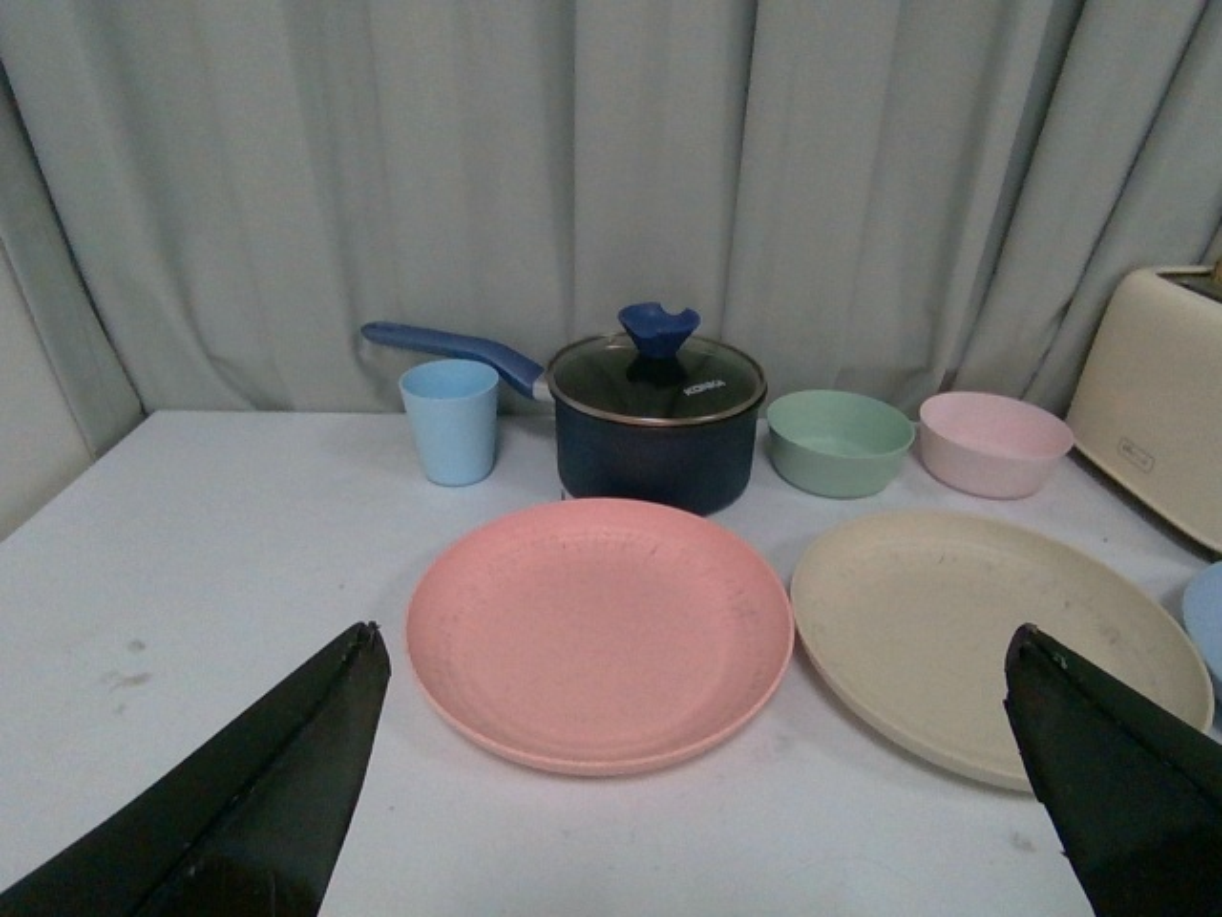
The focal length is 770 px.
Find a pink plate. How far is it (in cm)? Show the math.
Pixel: (598, 631)
Opposite edges: (405, 638), (793, 638)
Size in the image = 793 - 405 = 388 px
Real size ≈ 21.8 cm
Depth = focal length × real size / size in the image = 770 × 21.8 / 388 = 43.3 cm
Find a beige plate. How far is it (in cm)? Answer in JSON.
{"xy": [976, 631], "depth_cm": 47.0}
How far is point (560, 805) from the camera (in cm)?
37.3
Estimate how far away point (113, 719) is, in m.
0.413
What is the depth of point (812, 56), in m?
0.526
